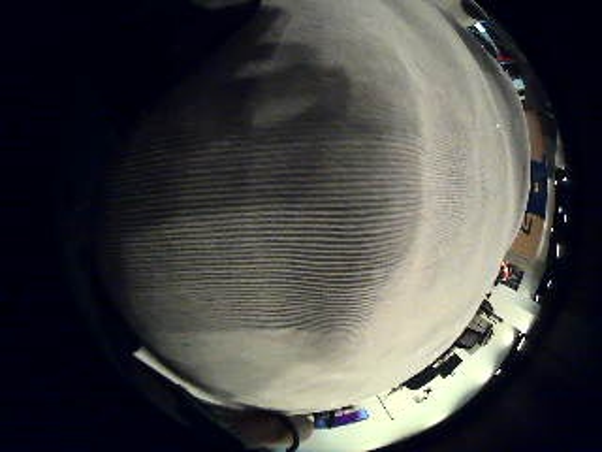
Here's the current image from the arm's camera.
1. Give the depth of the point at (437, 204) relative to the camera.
About 98 millimeters
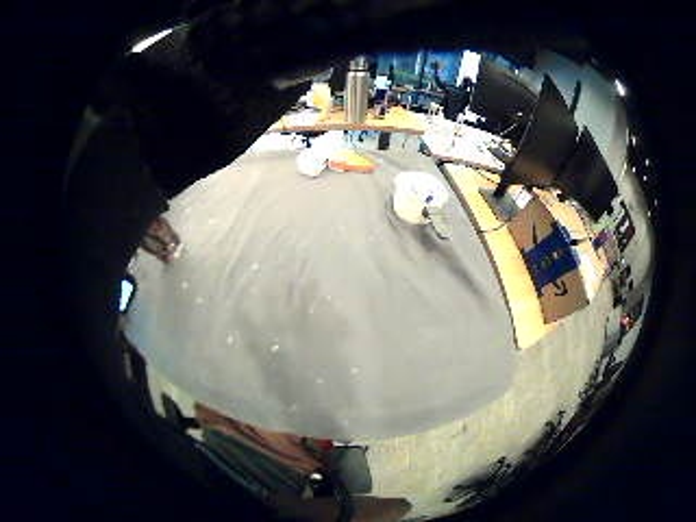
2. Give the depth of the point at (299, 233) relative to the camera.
About 361 millimeters
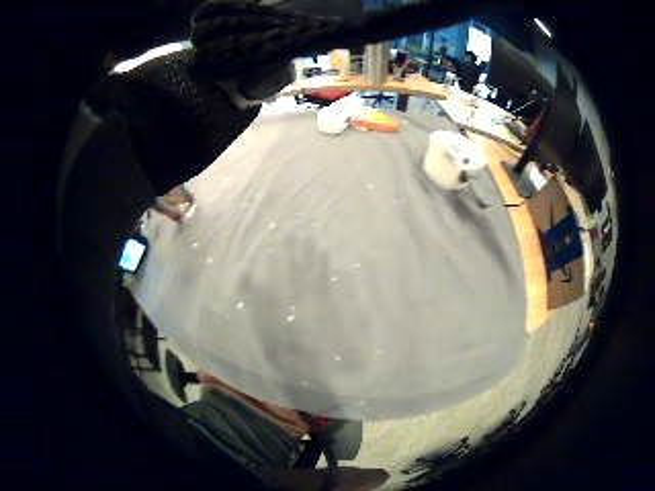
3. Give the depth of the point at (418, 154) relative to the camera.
About 346 millimeters
